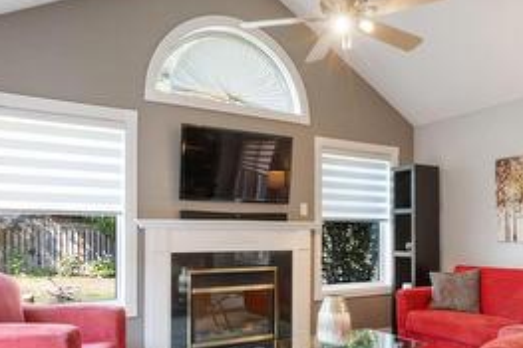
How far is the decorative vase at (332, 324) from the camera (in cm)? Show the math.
Opposite edges: (334, 294), (334, 346)
True size ≈ 31.1 cm
Size in the image = 346 - 294 = 52 px
Focal length ≈ 490 px
Depth = focal length × true size / size in the image = 490 × 31.1 / 52 = 293.1 cm
